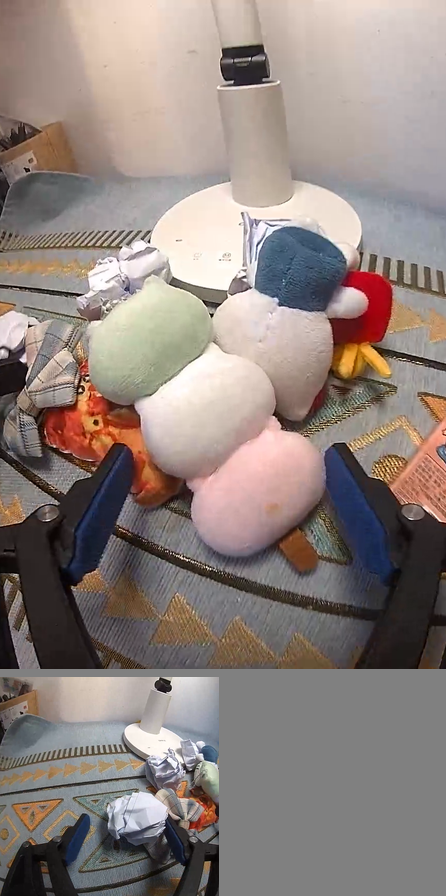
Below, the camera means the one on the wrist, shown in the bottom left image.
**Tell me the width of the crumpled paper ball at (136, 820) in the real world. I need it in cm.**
Somewhere near 4.9cm.

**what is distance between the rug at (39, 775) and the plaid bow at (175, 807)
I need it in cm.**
It's about 19.0cm.

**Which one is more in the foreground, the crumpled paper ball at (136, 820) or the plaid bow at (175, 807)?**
The crumpled paper ball is in front.

